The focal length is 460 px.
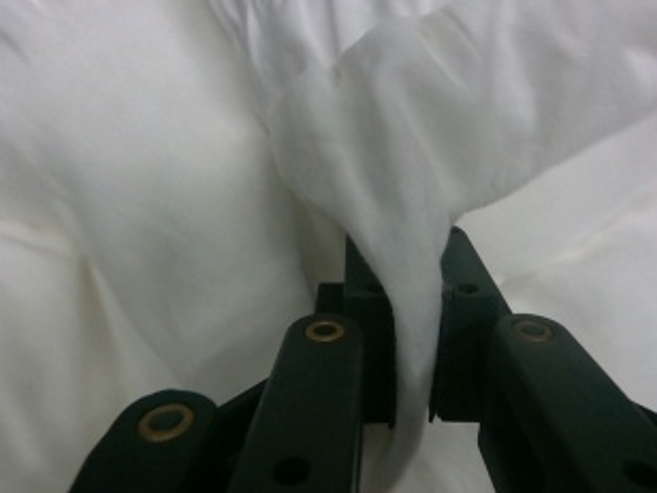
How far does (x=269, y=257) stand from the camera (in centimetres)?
12.1

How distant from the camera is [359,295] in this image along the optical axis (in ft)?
0.26

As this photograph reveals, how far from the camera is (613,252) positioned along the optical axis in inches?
6.23

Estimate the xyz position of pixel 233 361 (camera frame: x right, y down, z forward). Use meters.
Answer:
(-0.023, 0.028, 0.115)

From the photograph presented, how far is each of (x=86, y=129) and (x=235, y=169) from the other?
0.04m

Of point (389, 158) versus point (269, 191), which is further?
point (269, 191)

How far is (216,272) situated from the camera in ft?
0.38

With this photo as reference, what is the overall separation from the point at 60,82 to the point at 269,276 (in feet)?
0.27

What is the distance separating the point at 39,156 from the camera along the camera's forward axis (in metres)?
0.12

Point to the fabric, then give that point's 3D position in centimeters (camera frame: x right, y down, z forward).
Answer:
(408, 308), at (1.4, 1.1, 8.2)

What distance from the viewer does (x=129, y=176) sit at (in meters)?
0.12

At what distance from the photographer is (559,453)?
5.0cm

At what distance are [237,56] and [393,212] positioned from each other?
0.297 ft

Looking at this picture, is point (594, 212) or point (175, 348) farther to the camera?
point (594, 212)

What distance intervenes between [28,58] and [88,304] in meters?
0.08

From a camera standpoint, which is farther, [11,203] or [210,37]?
[210,37]

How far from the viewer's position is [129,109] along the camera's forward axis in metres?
0.13

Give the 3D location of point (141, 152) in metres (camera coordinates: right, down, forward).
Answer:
(-0.050, -0.025, 0.127)
